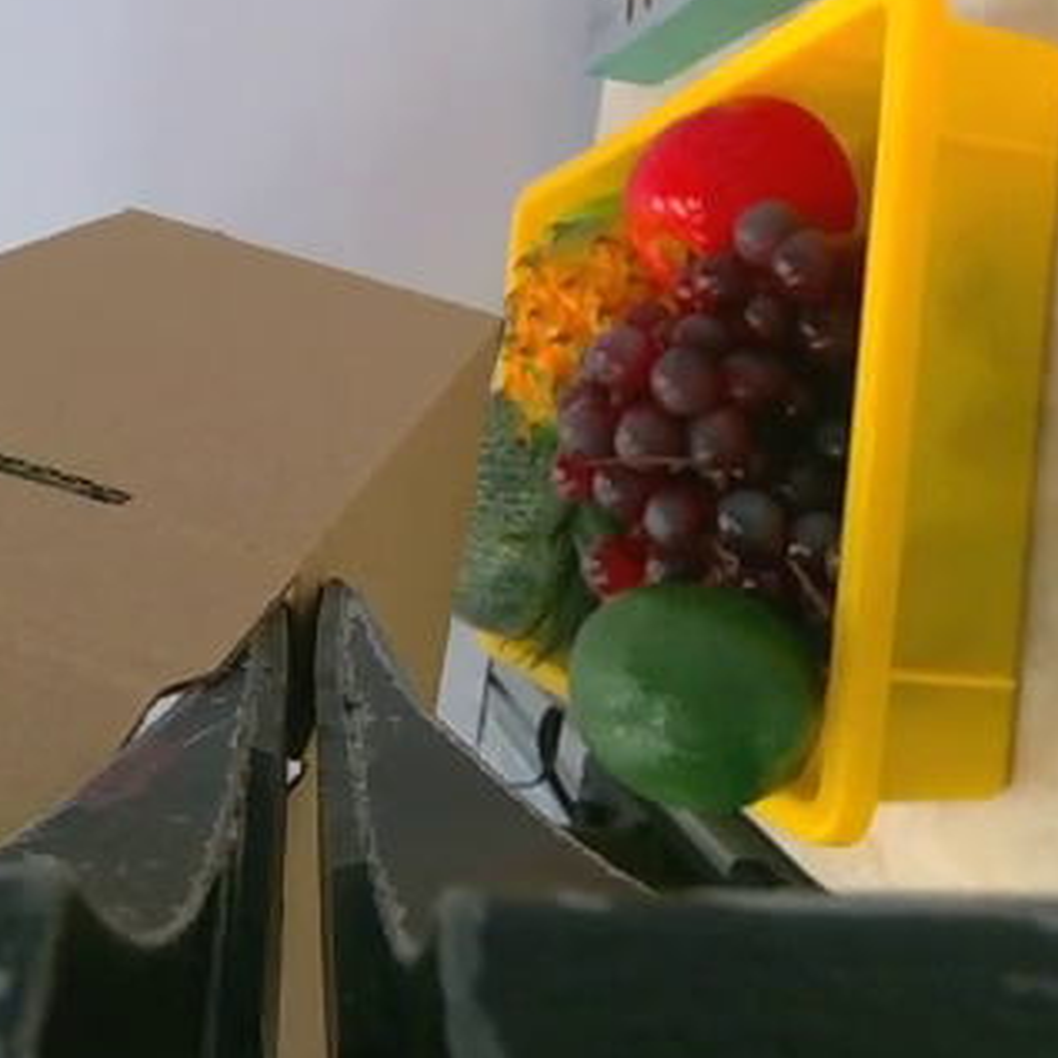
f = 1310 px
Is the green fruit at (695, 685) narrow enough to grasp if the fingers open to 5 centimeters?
no
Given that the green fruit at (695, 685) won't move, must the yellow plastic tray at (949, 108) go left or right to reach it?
left
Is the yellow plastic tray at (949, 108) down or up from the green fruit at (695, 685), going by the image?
up
